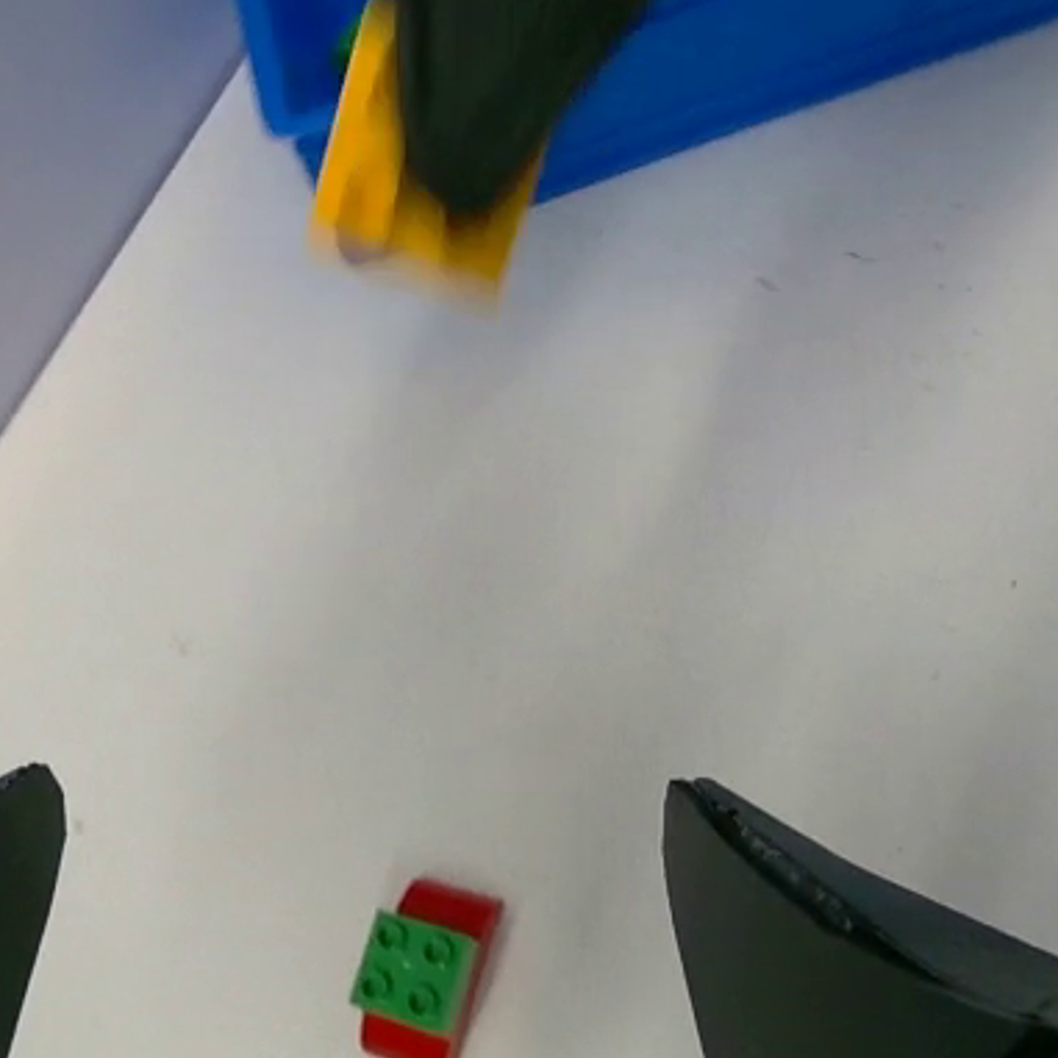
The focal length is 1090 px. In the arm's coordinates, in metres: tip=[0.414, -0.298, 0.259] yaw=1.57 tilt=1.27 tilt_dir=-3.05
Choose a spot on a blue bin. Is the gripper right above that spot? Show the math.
Blue bin: at (767, 62)
Spot straight below the gripper: (595, 975)
Error right in the picture ≈ 0.092 m
Error up in the picture ≈ 0.347 m
Picture right, in the arm's axes = (cos(yaw), sin(yaw)) = (cos(1.57), sin(1.57)) = (0.001, 1.000)
Picture up, in the arm's axes = (-sin(yaw), cos(yaw)) = (-1.000, 0.001)
Move = error right × picture right + error up × picture up = 0.092 × (0.001, 1.000) + 0.347 × (-1.000, 0.001) = (-0.347, 0.092) m
New position = tip + move = (0.414, -0.298) + (-0.347, 0.092) = (0.067, -0.206) m
Distance to move = √((-0.347)² + 0.092²) = 0.359 m
Lined up (within 0.02 m)? 0.359 ≥ 0.02, so no
